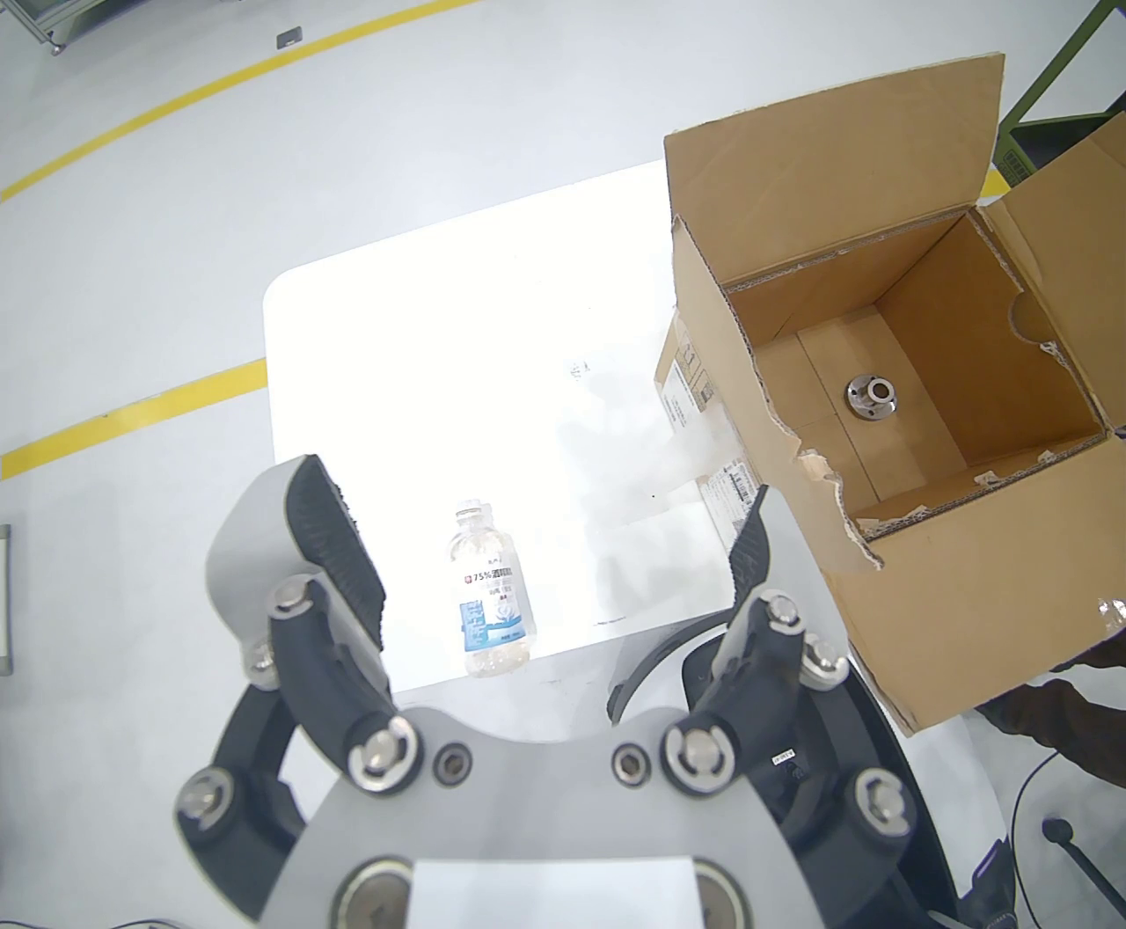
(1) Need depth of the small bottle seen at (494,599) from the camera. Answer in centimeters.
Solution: The camera is 42.3 centimeters from the small bottle seen at (494,599).
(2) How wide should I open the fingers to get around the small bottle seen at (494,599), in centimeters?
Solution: Somewhere near 7.3 centimeters.
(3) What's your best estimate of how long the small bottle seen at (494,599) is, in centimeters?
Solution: I'd say 17.8 centimeters.
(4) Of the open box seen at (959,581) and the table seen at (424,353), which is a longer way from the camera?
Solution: It would be the table.
